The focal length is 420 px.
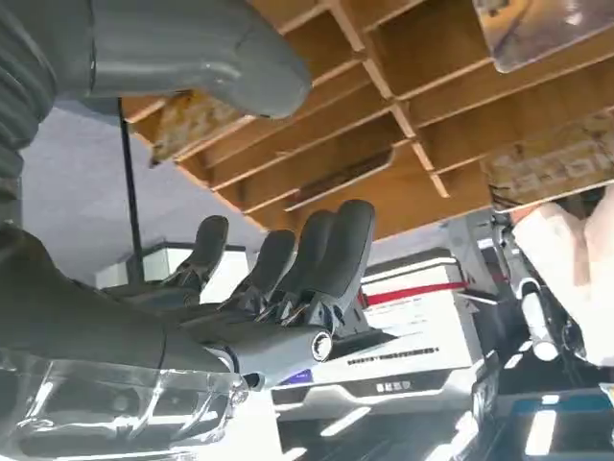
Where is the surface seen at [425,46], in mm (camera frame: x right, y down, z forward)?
(49, -76, 172)

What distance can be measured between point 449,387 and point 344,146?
7465 millimetres

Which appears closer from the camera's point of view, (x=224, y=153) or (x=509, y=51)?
(x=509, y=51)

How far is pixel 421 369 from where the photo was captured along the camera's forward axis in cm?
704.3

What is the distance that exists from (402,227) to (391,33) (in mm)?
107

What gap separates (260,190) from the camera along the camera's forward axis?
0.763ft

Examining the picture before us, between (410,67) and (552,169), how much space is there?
77mm

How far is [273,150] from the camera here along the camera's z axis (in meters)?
0.201

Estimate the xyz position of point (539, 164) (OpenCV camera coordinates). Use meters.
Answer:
(0.104, -0.030, 0.188)

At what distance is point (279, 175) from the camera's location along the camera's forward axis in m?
0.228

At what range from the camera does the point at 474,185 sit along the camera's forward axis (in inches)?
9.00

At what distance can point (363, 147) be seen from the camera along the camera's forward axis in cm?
20.8

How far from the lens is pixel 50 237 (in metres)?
2.555

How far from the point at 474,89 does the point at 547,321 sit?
2.002 meters

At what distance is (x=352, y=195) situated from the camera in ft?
0.869

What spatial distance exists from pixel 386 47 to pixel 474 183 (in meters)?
0.093

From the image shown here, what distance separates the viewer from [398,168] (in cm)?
25.2

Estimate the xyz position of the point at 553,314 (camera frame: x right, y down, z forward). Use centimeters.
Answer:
(110.4, 37.7, 187.0)

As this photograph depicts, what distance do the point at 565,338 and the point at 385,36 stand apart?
6.900 feet

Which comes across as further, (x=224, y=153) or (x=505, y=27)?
(x=224, y=153)
